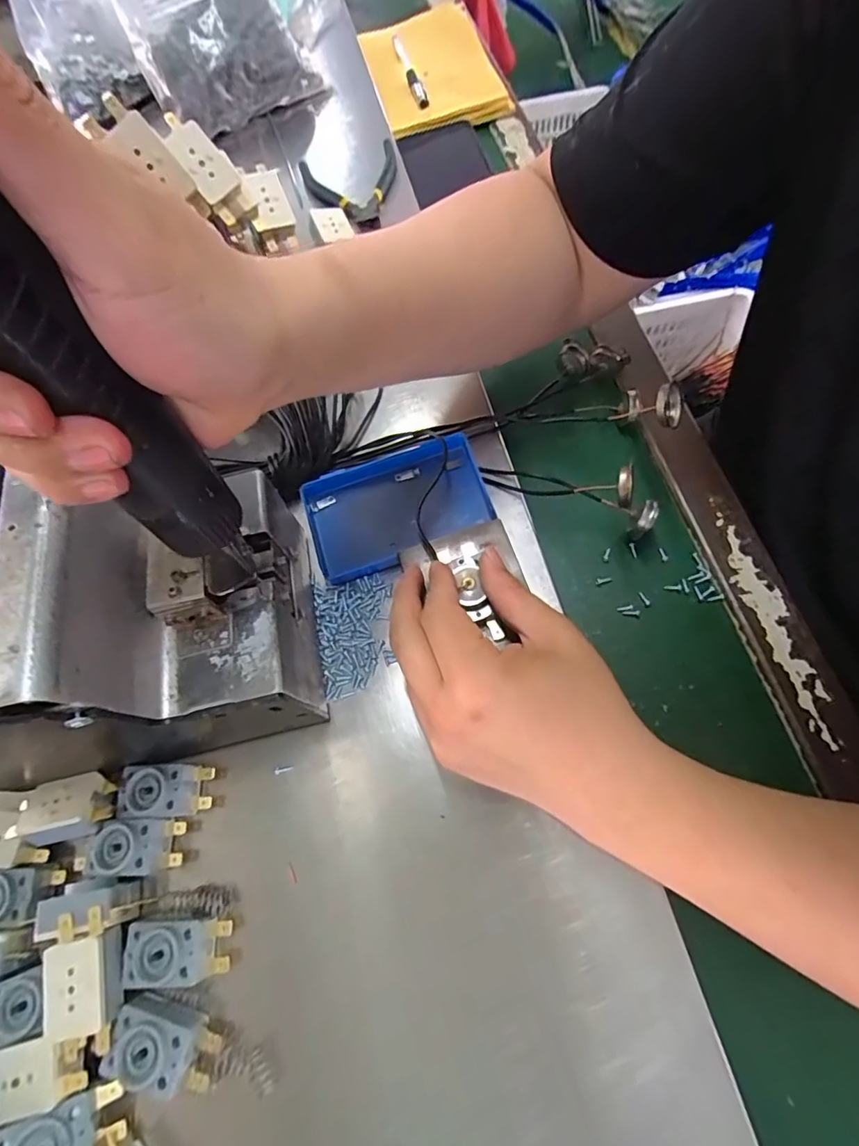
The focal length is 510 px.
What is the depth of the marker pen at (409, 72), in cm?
55.6
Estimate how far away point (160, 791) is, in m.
0.27
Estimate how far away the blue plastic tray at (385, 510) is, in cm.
33.6
